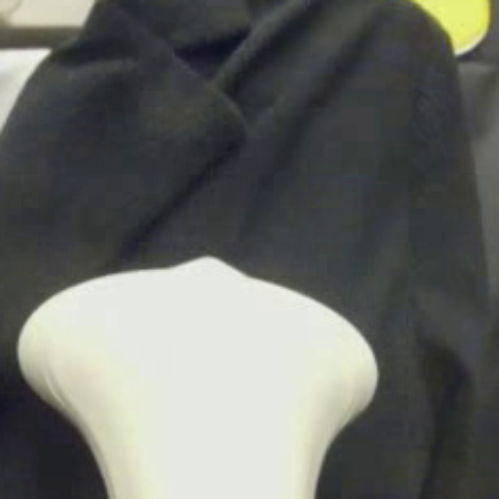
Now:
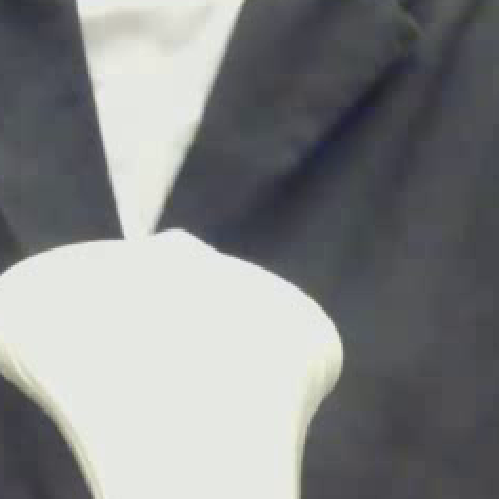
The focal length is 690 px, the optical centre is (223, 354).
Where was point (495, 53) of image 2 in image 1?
[352, 145]
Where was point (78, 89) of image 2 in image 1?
out of view
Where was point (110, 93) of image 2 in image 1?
out of view
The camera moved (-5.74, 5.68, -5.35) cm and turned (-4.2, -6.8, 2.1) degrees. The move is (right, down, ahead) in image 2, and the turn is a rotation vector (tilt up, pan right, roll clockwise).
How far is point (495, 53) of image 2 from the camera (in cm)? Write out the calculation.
In image 1: (352, 145)
Lens distortion: too large to triangulate
Depth by eye ≈ 28.4 cm
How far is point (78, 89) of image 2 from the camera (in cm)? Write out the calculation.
In image 1: out of view, so can't triangulate
Depth by eye ≈ 29.2 cm
